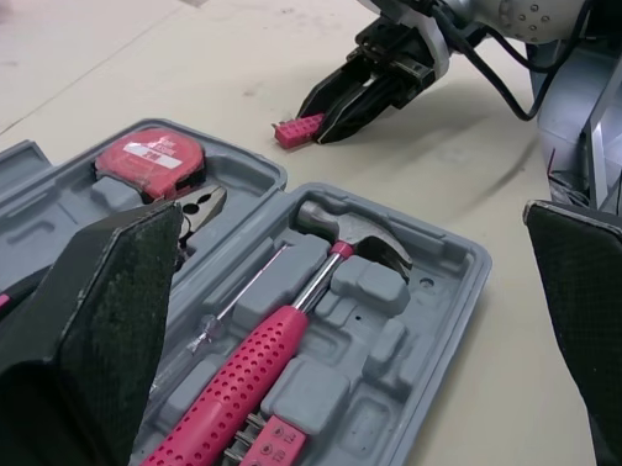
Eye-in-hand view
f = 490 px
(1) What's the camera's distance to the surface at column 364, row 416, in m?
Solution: About 0.204 m.
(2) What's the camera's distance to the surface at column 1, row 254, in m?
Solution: About 0.256 m.
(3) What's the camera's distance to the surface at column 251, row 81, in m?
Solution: About 0.433 m.
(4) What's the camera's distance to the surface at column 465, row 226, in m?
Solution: About 0.309 m.
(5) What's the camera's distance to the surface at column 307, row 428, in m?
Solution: About 0.179 m.
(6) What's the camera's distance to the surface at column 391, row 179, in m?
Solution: About 0.338 m.
